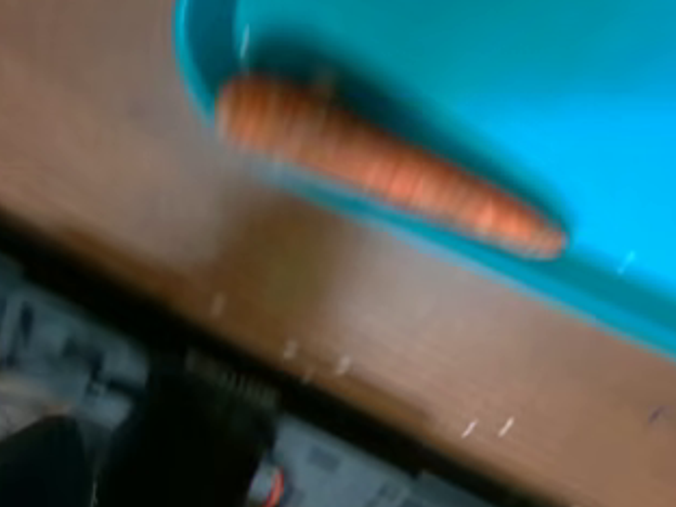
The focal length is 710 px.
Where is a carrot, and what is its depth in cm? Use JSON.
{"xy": [276, 120], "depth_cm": 21.7}
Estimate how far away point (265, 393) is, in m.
0.311
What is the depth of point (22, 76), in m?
0.259
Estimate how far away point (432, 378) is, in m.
0.318
